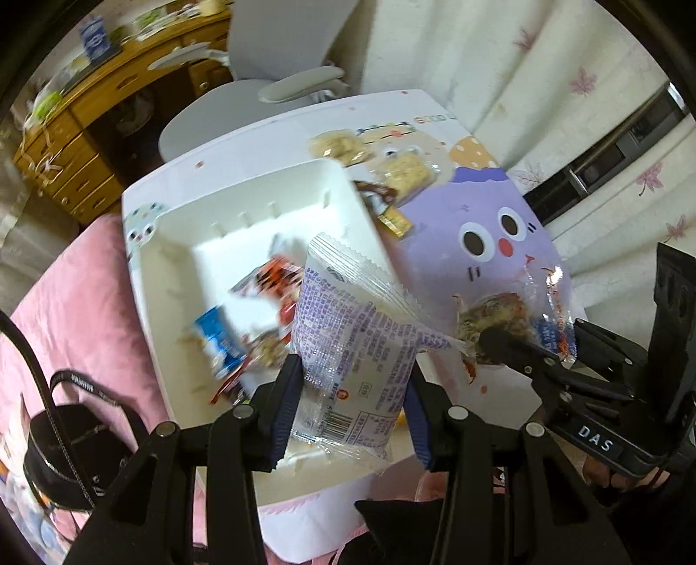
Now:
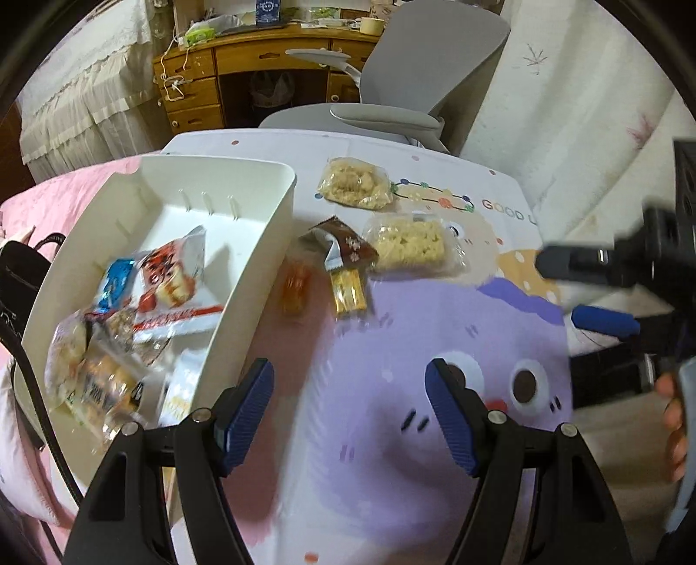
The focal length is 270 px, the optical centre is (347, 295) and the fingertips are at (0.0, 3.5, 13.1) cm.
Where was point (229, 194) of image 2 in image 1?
[269, 202]
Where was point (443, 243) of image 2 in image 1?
[421, 163]
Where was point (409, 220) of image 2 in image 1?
[390, 159]
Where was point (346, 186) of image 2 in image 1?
[338, 154]
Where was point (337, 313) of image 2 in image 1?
[399, 237]
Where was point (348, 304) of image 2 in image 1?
[403, 228]
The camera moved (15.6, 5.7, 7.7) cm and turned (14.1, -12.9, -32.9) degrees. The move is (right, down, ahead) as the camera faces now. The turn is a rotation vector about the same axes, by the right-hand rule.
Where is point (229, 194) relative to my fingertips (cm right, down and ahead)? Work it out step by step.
Match in image 1: (269, 202)
Lens distortion: too large to triangulate
Estimated depth ≈ 25.7 cm
Right of the camera ≈ -12.7 cm
Down from the camera ≈ -10.9 cm
Offset = (right, down, depth) - fingertips = (-12.7, -10.9, 25.7) - (0.0, 3.5, 13.1) = (-12.7, -14.4, 12.6) cm
Would the fingertips close on that exact spot? no
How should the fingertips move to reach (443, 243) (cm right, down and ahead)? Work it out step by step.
Match in image 1: (421, 163)
Lens distortion: too large to triangulate
Estimated depth ≈ 27.0 cm
Right of the camera ≈ 10.3 cm
Down from the camera ≈ -5.5 cm
Offset = (right, down, depth) - fingertips = (10.3, -5.5, 27.0) - (0.0, 3.5, 13.1) = (10.3, -9.0, 13.9) cm
Would the fingertips close on that exact spot? no
